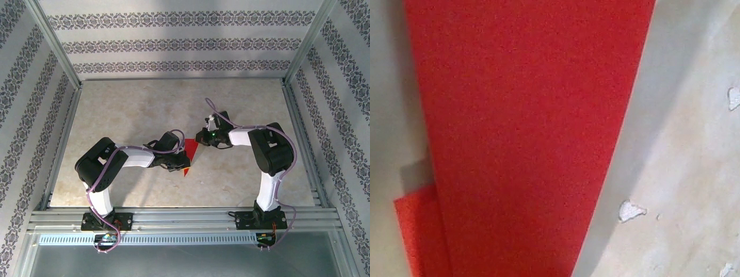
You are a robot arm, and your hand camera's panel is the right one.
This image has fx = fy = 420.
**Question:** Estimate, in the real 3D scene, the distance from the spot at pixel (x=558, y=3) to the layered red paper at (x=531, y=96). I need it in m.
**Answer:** 0.015 m

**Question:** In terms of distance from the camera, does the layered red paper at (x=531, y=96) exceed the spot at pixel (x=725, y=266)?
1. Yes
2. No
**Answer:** 2

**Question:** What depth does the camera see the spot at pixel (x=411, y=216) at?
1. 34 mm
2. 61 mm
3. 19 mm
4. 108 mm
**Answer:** 2

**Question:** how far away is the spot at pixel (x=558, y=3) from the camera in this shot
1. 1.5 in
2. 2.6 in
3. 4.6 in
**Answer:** 2

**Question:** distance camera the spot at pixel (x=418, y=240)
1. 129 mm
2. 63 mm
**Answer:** 2

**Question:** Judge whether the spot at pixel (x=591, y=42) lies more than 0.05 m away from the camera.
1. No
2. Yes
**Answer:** 2

